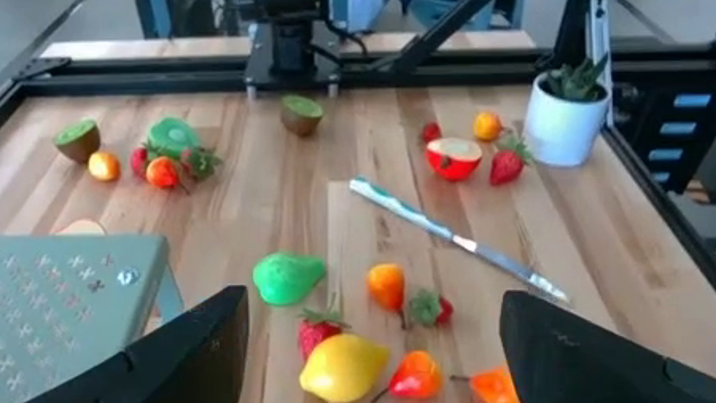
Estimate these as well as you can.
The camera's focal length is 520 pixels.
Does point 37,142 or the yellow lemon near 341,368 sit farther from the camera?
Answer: Point 37,142 is further.
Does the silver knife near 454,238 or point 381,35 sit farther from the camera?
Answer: Point 381,35 is further.
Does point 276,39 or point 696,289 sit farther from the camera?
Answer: Point 276,39 is further.
